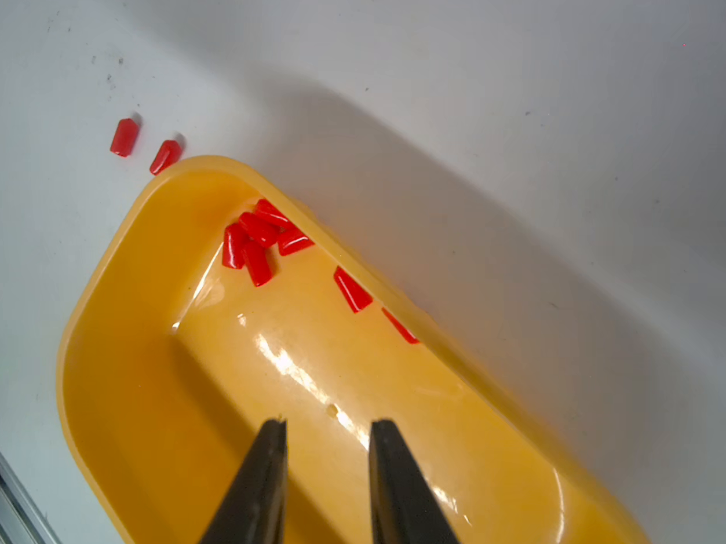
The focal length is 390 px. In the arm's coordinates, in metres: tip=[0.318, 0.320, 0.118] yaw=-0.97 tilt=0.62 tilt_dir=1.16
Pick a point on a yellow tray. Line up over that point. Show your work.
Yellow tray: pixel (192, 354)
Where the gripper would land: (397, 340)
Gap right in the picture: about -0.125 m
Gap up in the picture: about -0.019 m
Picture right, in the arm's axes = (cos(yaw), sin(yaw)) = (cos(-0.97), sin(-0.97)) = (0.565, -0.825)
Picture up, in the arm's axes = (-sin(yaw), cos(yaw)) = (0.825, 0.565)
Move = gap right * picture right + gap up * picture up = -0.125 * (0.565, -0.825) + (-0.019) * (0.825, 0.565) = (-0.086, 0.092) m
Goal = tip + move = (0.318, 0.320) + (-0.086, 0.092) = (0.232, 0.412) m
Distance to move = sqrt((-0.086)^2 + 0.092^2) = 0.126 m
Lined up already (within 0.02 m)? 0.126 >= 0.02, so no
